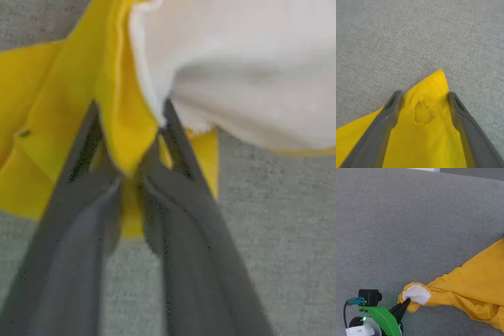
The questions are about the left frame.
range to the point at (111, 131) - 84 mm.
the point at (143, 156) to the point at (116, 311) straight line - 65 mm.
the point at (325, 202) z distance from camera - 175 mm.
sensor-to-point at (141, 108) distance - 87 mm.
the point at (282, 241) camera depth - 166 mm.
point-to-point distance the point at (141, 108)–the point at (282, 241) - 94 mm.
the point at (325, 202) → the point at (111, 131) length - 111 mm.
viewer distance to the point at (116, 311) - 136 mm.
